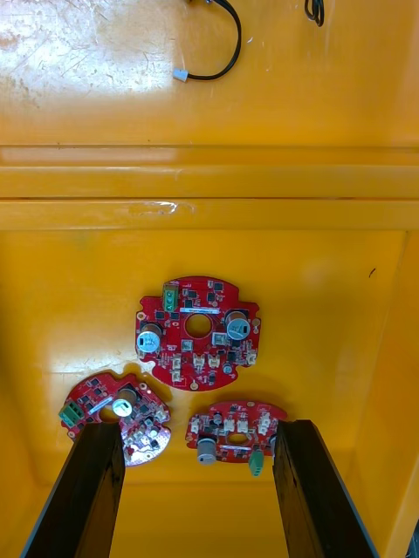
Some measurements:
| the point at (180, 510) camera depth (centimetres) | 31.4 |
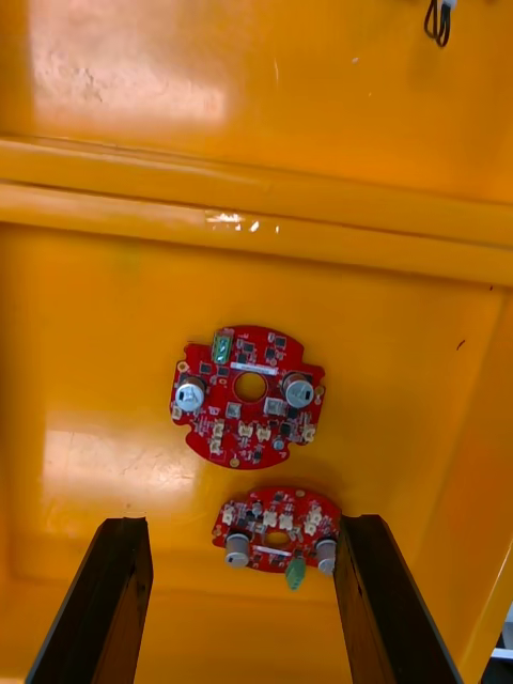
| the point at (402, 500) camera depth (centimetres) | 29.3 |
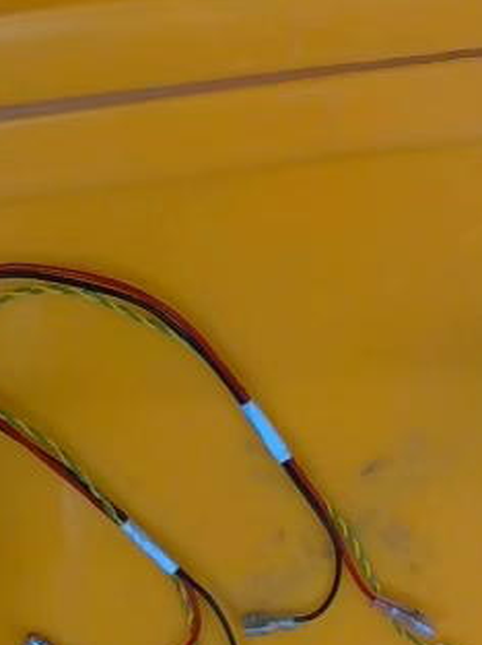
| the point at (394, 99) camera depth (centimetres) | 13.7 |
